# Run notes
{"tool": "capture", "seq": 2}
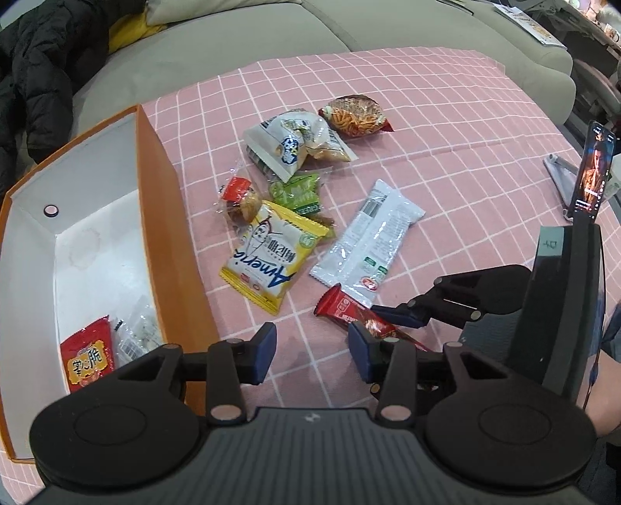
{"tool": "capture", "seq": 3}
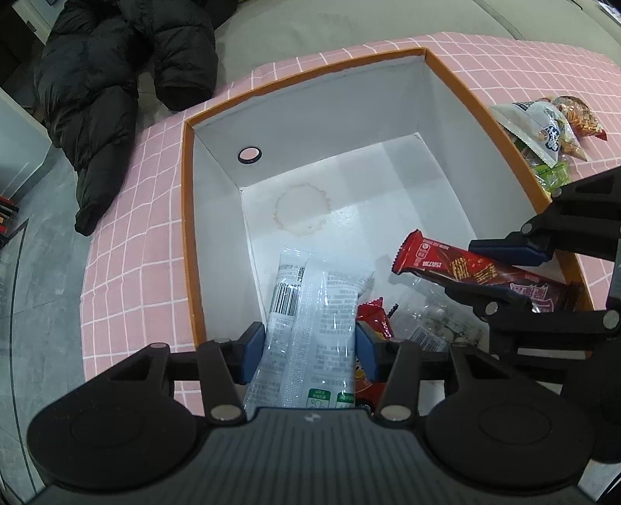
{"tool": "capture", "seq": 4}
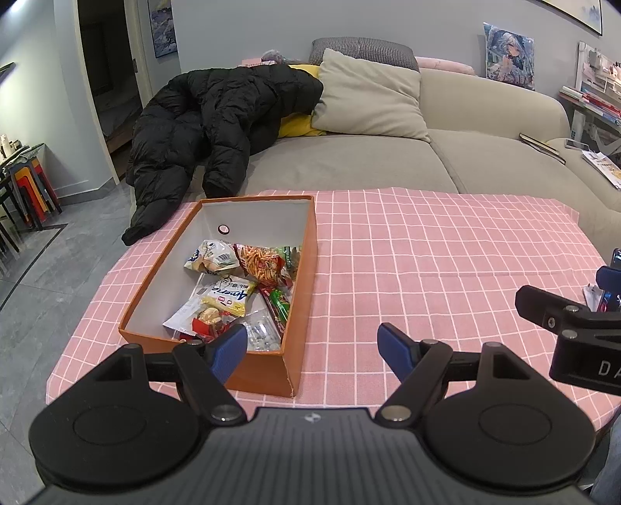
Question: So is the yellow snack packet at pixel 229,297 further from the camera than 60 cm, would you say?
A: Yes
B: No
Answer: B

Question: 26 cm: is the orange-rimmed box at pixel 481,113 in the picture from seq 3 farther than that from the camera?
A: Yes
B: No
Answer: B

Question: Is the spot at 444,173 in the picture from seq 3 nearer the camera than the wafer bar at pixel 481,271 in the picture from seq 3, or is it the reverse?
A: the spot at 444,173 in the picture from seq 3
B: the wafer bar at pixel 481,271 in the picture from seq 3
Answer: B

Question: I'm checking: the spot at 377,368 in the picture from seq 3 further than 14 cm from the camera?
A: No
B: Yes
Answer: A

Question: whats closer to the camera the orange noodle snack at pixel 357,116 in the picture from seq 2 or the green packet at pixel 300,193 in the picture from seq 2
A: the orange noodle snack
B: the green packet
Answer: B

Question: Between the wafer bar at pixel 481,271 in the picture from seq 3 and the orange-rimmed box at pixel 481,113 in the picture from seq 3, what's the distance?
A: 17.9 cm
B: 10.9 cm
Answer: B

